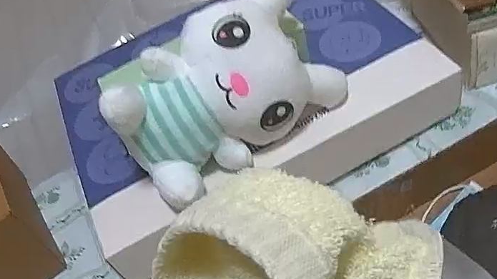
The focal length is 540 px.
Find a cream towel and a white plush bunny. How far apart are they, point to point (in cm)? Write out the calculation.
Cream towel: pixel (279, 240), depth ≈ 14.3 cm
White plush bunny: pixel (239, 82), depth ≈ 39.2 cm
Gap across the image ≈ 10.5 cm
Depth gap = 39.2 - 14.3 = 24.9 cm
Straight-line distance = sqrt(gap across the image^2 + depth gap^2) = sqrt(10.5^2 + 24.9^2) = 27.0 cm
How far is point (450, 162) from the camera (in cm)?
43.0
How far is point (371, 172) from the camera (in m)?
0.48
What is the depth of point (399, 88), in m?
0.47
